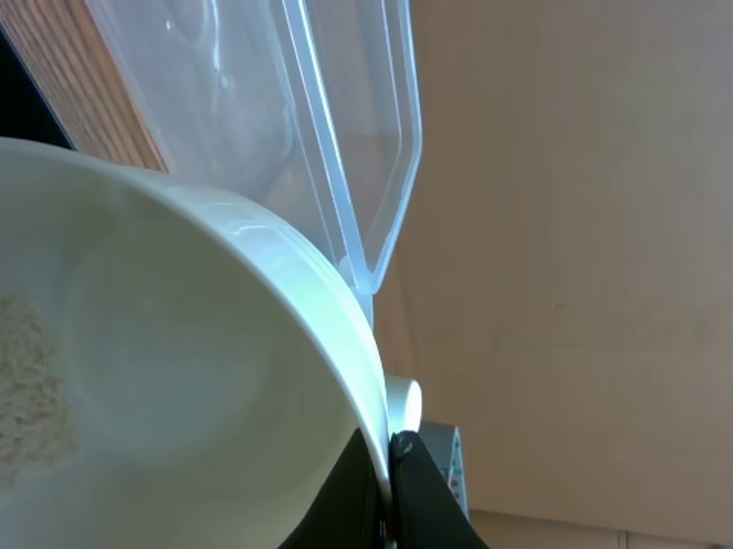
Of the surface at (477,84) and the surface at (515,209), which one is farther from the camera? surface at (515,209)
Need depth of the surface at (77,130) from the camera. I need it in m. Leave out the unit. 0.206
Guess how far the surface at (643,336) is from the lens. I need it in m. Leave out the unit. 0.754
What depth would a depth sensor at the camera report for the surface at (377,223)? I need it in m. Leave out the unit. 0.321
What distance is the surface at (503,194) from the camera at? I need it in m. Leave out the unit. 0.648
What is the Euclidean distance between the surface at (477,84) and the surface at (503,194)? I need it in m. Leave out the unit. 0.150
The surface at (371,44) is how far from the camera? I need it in m. Leave out the unit. 0.348
Straight-line distance, the surface at (515,209) to the surface at (77,130)? I need it in m. Leave out the unit. 0.555
